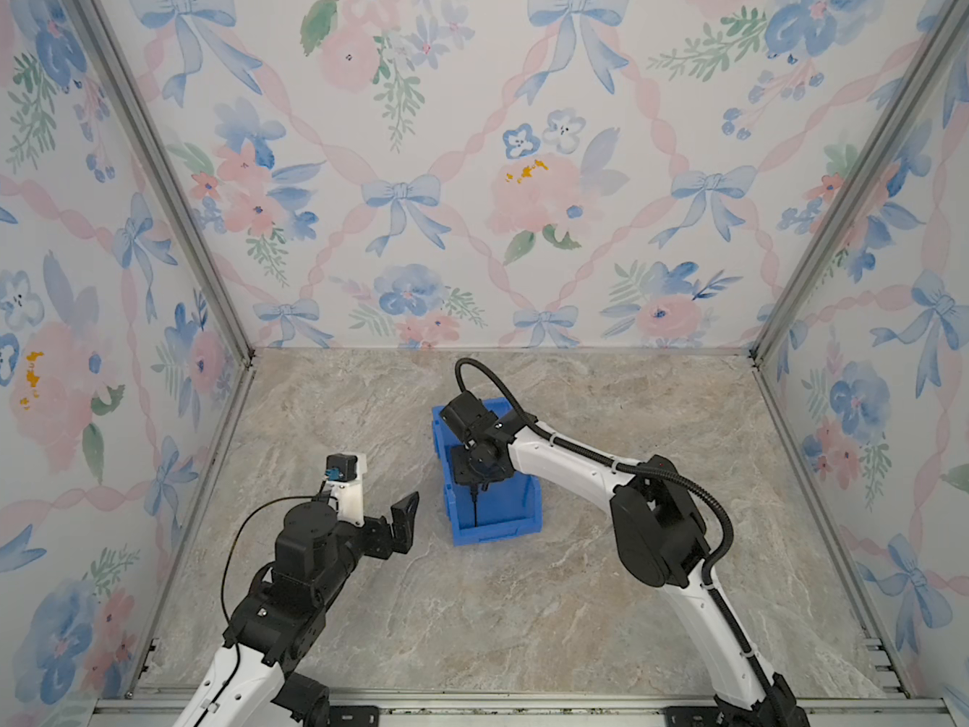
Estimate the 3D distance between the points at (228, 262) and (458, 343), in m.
0.51
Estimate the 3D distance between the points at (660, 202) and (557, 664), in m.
0.81
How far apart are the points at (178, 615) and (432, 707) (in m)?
0.43
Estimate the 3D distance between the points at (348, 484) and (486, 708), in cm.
40.7
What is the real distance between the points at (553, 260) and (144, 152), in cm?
73.4
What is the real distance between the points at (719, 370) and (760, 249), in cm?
26.4
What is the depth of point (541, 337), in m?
1.24
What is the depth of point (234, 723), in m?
0.49
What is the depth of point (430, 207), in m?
1.00
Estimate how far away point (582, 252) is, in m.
1.07
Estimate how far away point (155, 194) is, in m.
0.93
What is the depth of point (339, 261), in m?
1.08
